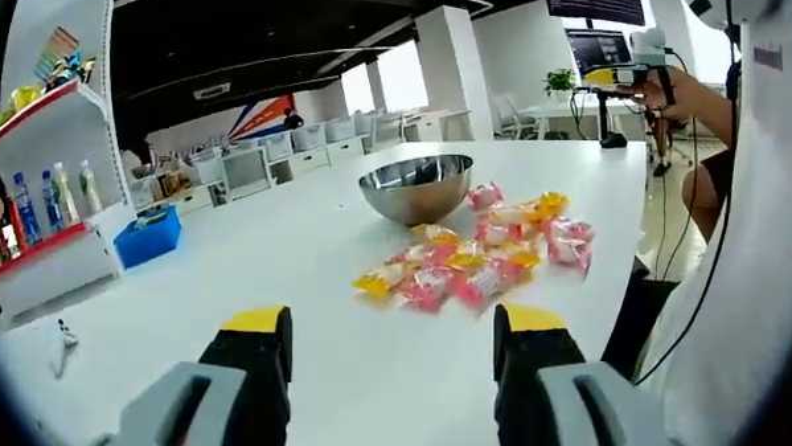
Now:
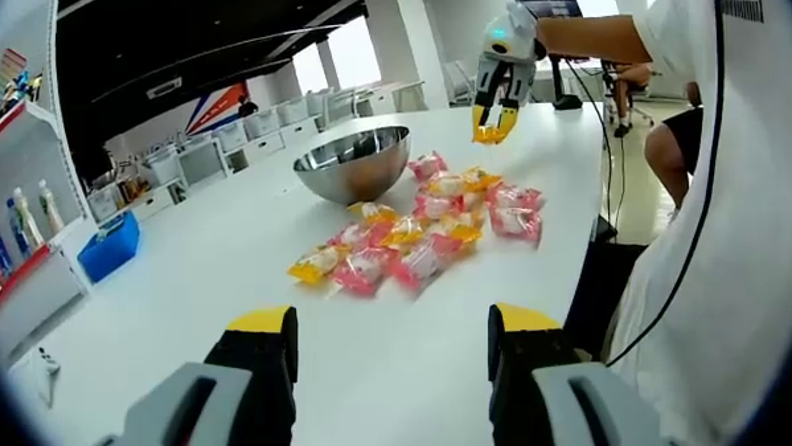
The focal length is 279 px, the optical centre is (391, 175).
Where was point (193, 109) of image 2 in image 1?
[238, 115]
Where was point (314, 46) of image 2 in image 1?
[363, 67]
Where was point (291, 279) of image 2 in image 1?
[355, 291]
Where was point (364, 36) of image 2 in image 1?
[413, 60]
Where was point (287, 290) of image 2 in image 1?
[350, 300]
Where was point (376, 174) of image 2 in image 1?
[439, 198]
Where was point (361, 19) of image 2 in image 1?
[412, 43]
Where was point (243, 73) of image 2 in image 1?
[291, 86]
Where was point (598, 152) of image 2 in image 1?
[641, 190]
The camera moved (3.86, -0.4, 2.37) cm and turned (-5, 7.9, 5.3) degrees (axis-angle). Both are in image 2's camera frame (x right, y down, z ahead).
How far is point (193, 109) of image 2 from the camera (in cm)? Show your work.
Same point in image 1: (238, 115)
Lens distortion: too large to triangulate
Depth by eye ≈ 530.3 cm
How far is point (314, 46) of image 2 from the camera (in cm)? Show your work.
Same point in image 1: (363, 67)
Lens distortion: too large to triangulate
Depth by eye ≈ 527.3 cm
